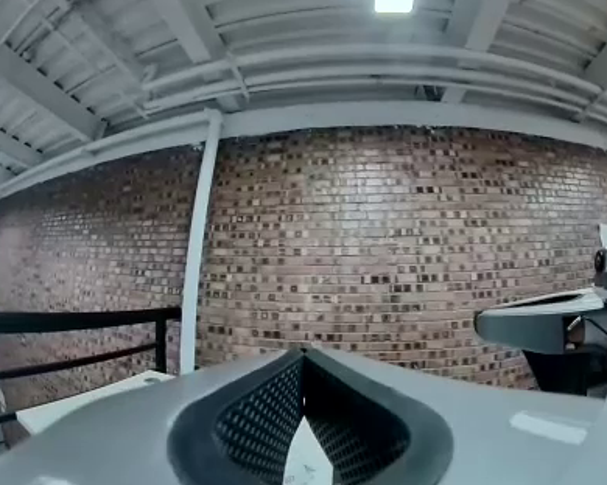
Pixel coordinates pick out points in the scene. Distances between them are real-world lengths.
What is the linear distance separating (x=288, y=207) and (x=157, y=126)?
1.45 m

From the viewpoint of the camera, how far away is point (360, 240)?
4.971ft

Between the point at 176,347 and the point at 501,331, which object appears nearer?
the point at 501,331

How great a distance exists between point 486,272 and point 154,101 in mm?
2821

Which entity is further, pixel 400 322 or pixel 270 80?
pixel 270 80

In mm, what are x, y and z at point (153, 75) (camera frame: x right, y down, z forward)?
(-1222, -1351, 1475)

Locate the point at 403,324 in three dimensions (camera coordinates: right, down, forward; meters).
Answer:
(0.627, 0.515, 1.369)

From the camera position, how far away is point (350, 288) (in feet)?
4.79

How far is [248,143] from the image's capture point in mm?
1795

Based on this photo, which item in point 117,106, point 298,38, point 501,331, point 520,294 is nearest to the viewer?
point 501,331

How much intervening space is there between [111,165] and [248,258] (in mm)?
1933

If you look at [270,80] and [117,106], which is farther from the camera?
[117,106]

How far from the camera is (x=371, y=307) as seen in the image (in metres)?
1.42

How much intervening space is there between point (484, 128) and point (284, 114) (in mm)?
1690

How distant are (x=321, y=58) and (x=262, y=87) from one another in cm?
57.0

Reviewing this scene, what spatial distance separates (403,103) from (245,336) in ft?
7.09

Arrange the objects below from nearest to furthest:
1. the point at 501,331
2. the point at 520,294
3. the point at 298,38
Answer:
the point at 501,331, the point at 520,294, the point at 298,38

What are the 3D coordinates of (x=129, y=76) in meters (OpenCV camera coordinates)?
(-1.414, -1.338, 1.414)

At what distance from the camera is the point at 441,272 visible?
139.6 centimetres

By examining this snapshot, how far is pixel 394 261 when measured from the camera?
1455 mm

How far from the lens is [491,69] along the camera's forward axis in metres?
1.35

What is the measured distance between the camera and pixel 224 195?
172.6 centimetres

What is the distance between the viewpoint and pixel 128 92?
177.0 cm
